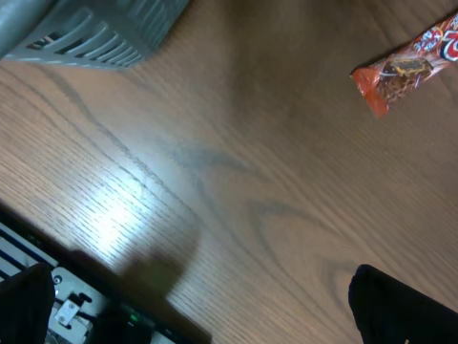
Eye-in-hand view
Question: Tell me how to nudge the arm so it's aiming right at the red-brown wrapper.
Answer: Move 18 cm right and 2 cm up to align with the red-brown wrapper.

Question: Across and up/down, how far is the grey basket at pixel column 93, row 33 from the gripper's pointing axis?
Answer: The sideways and vertical offset from the gripper's axis to the grey basket at pixel column 93, row 33 is 5 cm left and 7 cm up.

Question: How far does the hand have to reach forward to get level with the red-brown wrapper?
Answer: The red-brown wrapper: 24 cm.

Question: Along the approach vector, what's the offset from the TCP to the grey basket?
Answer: That'd be 9 cm.

